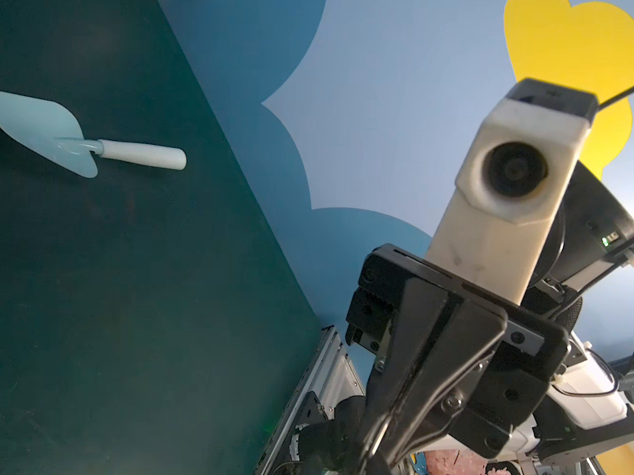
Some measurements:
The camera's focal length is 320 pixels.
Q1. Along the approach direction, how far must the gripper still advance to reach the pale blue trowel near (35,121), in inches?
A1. 10.2

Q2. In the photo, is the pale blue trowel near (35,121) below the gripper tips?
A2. no

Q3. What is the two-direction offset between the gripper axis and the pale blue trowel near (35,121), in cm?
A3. left: 26.9, up: 7.9

